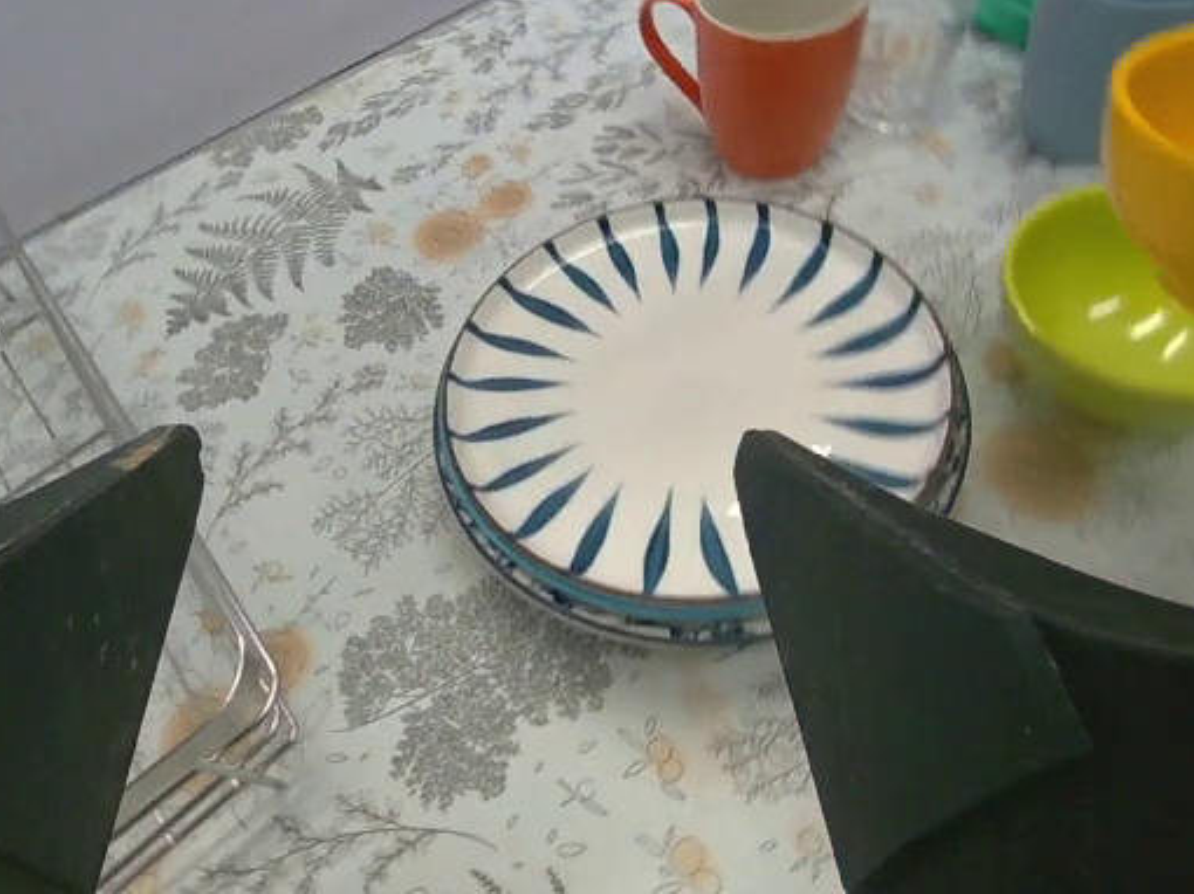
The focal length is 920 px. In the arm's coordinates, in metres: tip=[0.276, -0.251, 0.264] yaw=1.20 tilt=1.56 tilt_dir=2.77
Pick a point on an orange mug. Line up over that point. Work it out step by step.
Orange mug: at (778, 10)
Spot straight below the gripper: (609, 804)
Error right in the picture ≈ 0.127 m
Error up in the picture ≈ 0.361 m
Picture right, in the arm's axes = (cos(yaw), sin(yaw)) = (cos(1.20), sin(1.20)) = (0.362, 0.932)
Picture up, in the arm's axes = (-sin(yaw), cos(yaw)) = (-0.932, 0.362)
Move = error right · picture right + error up · picture up = 0.127 · (0.362, 0.932) + 0.361 · (-0.932, 0.362) = (-0.290, 0.249) m
New position = tip + move = (0.276, -0.251) + (-0.290, 0.249) = (-0.014, -0.002) m
Distance to move = √((-0.290)² + 0.249²) = 0.382 m
Lined up already (within 0.02 m)? 0.382 ≥ 0.02, so no
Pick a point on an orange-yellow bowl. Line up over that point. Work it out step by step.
Orange-yellow bowl: at (1178, 104)
Spot straight below the gripper: (609, 804)
Error right in the picture ≈ 0.212 m
Error up in the picture ≈ 0.166 m
Picture right, in the arm's axes = (cos(yaw), sin(yaw)) = (cos(1.20), sin(1.20)) = (0.362, 0.932)
Picture up, in the arm's axes = (-sin(yaw), cos(yaw)) = (-0.932, 0.362)
Move = error right · picture right + error up · picture up = 0.212 · (0.362, 0.932) + 0.166 · (-0.932, 0.362) = (-0.078, 0.258) m
New position = tip + move = (0.276, -0.251) + (-0.078, 0.258) = (0.198, 0.007) m
Distance to move = √((-0.078)² + 0.258²) = 0.270 m
Lined up already (within 0.02 m)? 0.270 ≥ 0.02, so no
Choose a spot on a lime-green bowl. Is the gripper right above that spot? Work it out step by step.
Lime-green bowl: at (1106, 338)
Spot straight below the gripper: (609, 804)
Error right in the picture ≈ 0.228 m
Error up in the picture ≈ 0.167 m
Picture right, in the arm's axes = (cos(yaw), sin(yaw)) = (cos(1.20), sin(1.20)) = (0.362, 0.932)
Picture up, in the arm's axes = (-sin(yaw), cos(yaw)) = (-0.932, 0.362)
Move = error right · picture right + error up · picture up = 0.228 · (0.362, 0.932) + 0.167 · (-0.932, 0.362) = (-0.073, 0.273) m
New position = tip + move = (0.276, -0.251) + (-0.073, 0.273) = (0.203, 0.022) m
Distance to move = √((-0.073)² + 0.273²) = 0.283 m
Lined up (within 0.02 m)? 0.283 ≥ 0.02, so no
